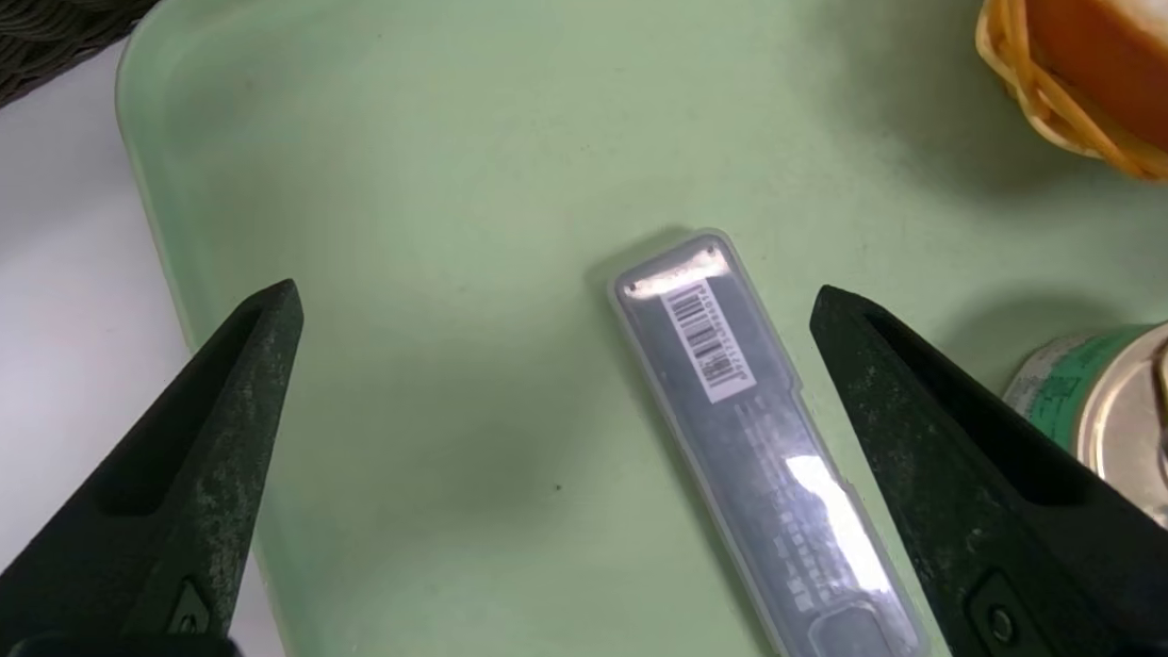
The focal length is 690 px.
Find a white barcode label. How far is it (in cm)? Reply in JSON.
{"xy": [692, 307], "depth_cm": 18.4}
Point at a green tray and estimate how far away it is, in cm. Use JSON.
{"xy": [437, 117], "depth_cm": 21.1}
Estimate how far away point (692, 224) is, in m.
0.200
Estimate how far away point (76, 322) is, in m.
0.224
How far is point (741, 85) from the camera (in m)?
0.200
